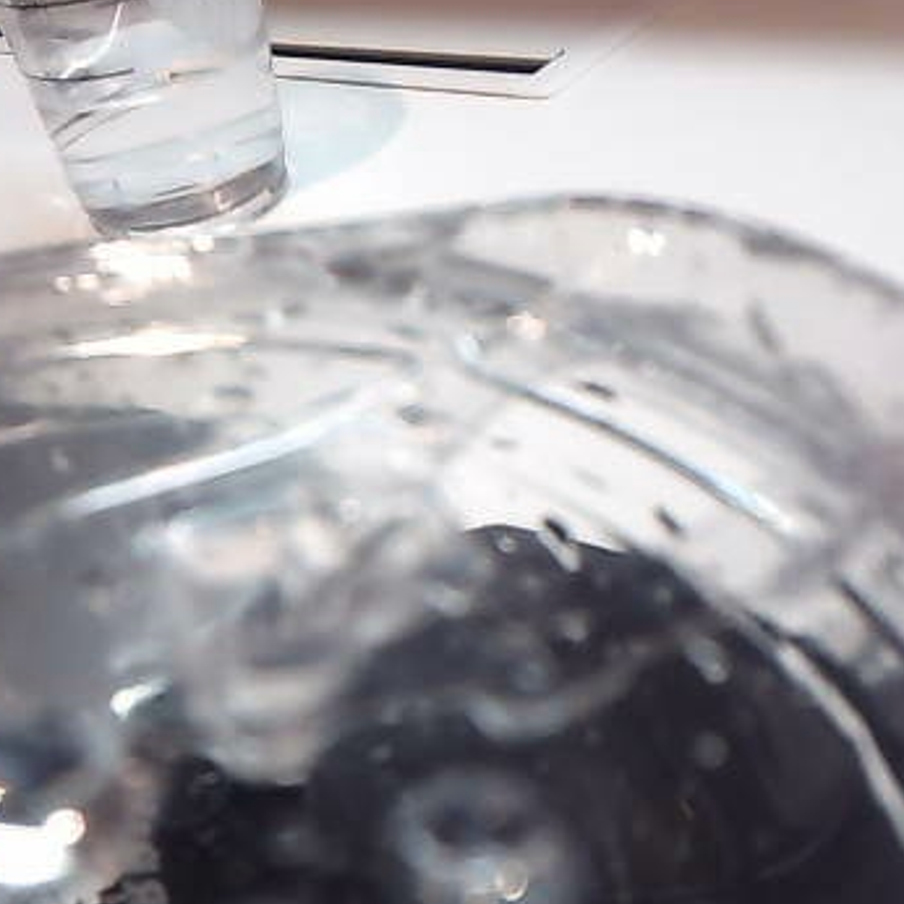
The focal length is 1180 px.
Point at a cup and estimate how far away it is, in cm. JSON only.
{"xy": [150, 82], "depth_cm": 32.0}
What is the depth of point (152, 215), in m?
0.346
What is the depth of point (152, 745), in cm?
27.7
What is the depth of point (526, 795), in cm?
25.0
